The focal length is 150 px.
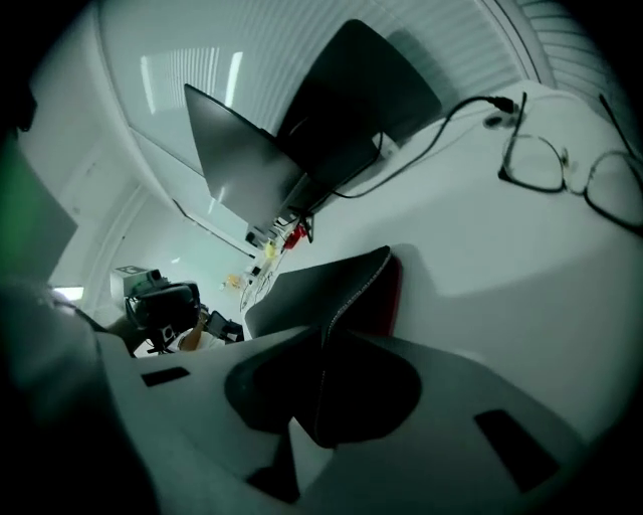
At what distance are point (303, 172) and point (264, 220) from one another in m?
0.398

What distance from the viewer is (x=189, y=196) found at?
130.9cm

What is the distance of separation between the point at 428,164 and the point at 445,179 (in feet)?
0.183

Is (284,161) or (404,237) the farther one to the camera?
(284,161)

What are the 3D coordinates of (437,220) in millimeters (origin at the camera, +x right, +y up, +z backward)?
(123, 33, -141)

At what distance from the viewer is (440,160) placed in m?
0.167

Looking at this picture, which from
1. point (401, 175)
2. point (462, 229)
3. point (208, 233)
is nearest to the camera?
point (462, 229)

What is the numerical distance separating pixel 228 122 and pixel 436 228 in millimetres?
396

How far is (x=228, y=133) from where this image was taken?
0.806ft

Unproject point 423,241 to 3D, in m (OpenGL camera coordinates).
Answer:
(0.107, 0.010, -0.145)

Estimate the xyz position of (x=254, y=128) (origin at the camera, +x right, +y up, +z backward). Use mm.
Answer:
(-128, 228, -220)

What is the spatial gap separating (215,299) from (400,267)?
338.1 cm

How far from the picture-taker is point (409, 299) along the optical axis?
0.422ft

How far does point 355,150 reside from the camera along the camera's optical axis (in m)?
0.330

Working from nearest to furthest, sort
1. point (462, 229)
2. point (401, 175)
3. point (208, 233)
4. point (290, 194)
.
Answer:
point (462, 229)
point (401, 175)
point (290, 194)
point (208, 233)

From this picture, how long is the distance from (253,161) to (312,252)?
26.2 cm

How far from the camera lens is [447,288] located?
10.5 centimetres

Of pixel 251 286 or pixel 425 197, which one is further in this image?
pixel 251 286

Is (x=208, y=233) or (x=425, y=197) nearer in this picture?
(x=425, y=197)

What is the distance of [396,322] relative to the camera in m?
0.129

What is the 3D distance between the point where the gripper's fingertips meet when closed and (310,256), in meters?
0.271

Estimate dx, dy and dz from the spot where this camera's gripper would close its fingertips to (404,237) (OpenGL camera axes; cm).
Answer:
(10.4, 6.9, -6.3)

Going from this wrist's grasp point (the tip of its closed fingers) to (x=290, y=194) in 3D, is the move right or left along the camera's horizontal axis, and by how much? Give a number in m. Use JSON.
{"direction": "left", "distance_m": 0.074}

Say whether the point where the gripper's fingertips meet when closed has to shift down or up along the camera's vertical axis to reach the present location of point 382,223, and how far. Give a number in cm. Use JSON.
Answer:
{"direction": "up", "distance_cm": 9.4}

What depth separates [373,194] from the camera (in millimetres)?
276

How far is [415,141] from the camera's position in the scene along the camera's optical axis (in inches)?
9.38

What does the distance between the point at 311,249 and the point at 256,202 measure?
28.2 cm
